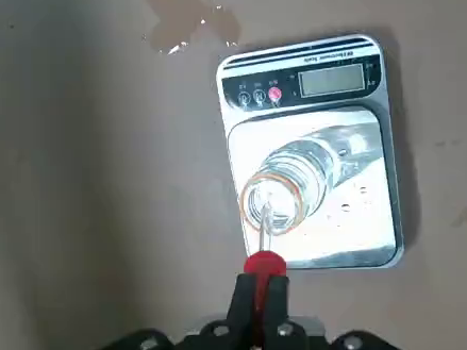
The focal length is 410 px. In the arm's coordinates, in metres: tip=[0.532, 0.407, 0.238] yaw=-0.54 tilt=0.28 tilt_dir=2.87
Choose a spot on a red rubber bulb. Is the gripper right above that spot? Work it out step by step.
Red rubber bulb: pixel (266, 264)
Where the gripper would land: (343, 171)
Error right in the picture ≈ -0.002 m
Error up in the picture ≈ 0.008 m, ignoring height (the point only appears below the landing spot because of the viewpoint)
Picture right, in the arm's axes = (cos(yaw), sin(yaw)) = (cos(-0.54), sin(-0.54)) = (0.858, -0.514)
Picture up, in the arm's axes = (-sin(yaw), cos(yaw)) = (0.514, 0.858)
Move = error right · picture right + error up · picture up = -0.002 · (0.858, -0.514) + 0.008 · (0.514, 0.858) = (0.002, 0.008) m
Goal = tip + move = (0.532, 0.407) + (0.002, 0.008) = (0.534, 0.415) m
Length of the move = √(0.002² + 0.008²) = 0.008 m
Lined up (within 0.02 m)? 0.008 < 0.02, so yes
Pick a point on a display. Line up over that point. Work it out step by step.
Display: pixel (331, 82)
Where the gripper would land: (343, 171)
Error right in the picture ≈ -0.012 m
Error up in the picture ≈ 0.073 m
Picture right, in the arm's axes = (cos(yaw), sin(yaw)) = (cos(-0.54), sin(-0.54)) = (0.858, -0.514)
Picture up, in the arm's axes = (-sin(yaw), cos(yaw)) = (0.514, 0.858)
Move = error right · picture right + error up · picture up = -0.012 · (0.858, -0.514) + 0.073 · (0.514, 0.858) = (0.027, 0.069) m
Goal = tip + move = (0.532, 0.407) + (0.027, 0.069) = (0.559, 0.476) m
Length of the move = √(0.027² + 0.069²) = 0.074 m
Lined up to begin with (within 0.02 m)? 0.074 ≥ 0.02, so no
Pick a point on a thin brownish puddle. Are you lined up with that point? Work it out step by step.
Thin brownish puddle: pixel (181, 5)
Where the gripper would land: (343, 171)
Error right in the picture ≈ -0.159 m
Error up in the picture ≈ 0.145 m
Picture right, in the arm's axes = (cos(yaw), sin(yaw)) = (cos(-0.54), sin(-0.54)) = (0.858, -0.514)
Picture up, in the arm's axes = (-sin(yaw), cos(yaw)) = (0.514, 0.858)
Move = error right · picture right + error up · picture up = -0.159 · (0.858, -0.514) + 0.145 · (0.514, 0.858) = (-0.062, 0.206) m
Goal = tip + move = (0.532, 0.407) + (-0.062, 0.206) = (0.470, 0.613) m
Length of the move = √((-0.062)² + 0.206²) = 0.215 m
Lined up (within 0.02 m)? 0.215 ≥ 0.02, so no
